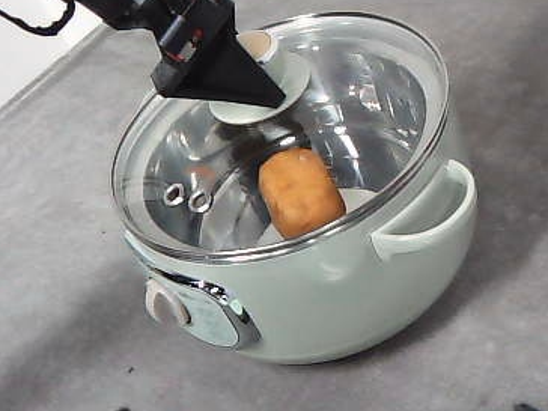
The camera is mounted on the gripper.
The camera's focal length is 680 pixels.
<question>distance camera the spot at (381,345)
I need it in cm. Answer in a sentence.</question>
<answer>By my estimate, the spot at (381,345) is 47.6 centimeters from the camera.</answer>
<question>Can you see whether the spot at (190,351) or the spot at (232,282) is farther from the camera? Answer in a sentence.</question>
<answer>Seen from the camera, of the spot at (190,351) and the spot at (232,282) the further one is the spot at (190,351).</answer>
<question>What's the depth to the spot at (68,359) (cm)? Answer in a sentence.</question>
<answer>By my estimate, the spot at (68,359) is 57.6 centimeters from the camera.</answer>
<question>How far away does the spot at (334,342) sit from the point where this was shot (cm)? Answer in a sentence.</question>
<answer>Along the camera's viewing axis, the spot at (334,342) is 43.6 centimeters out.</answer>
<question>Please tell me the depth of the spot at (316,63) as seen from the camera. I need it in cm. Answer in a sentence.</question>
<answer>The range from the camera to the spot at (316,63) is 53.1 centimeters.</answer>
<question>Tell me if the spot at (131,155) is beyond 21 centimeters from the camera. Return a boolean.</question>
<answer>True</answer>
<question>what is distance between the spot at (334,342) and the spot at (381,345)
I need it in cm. Answer in a sentence.</question>
<answer>The segment joining the spot at (334,342) and the spot at (381,345) has a length of 5.6 centimeters.</answer>
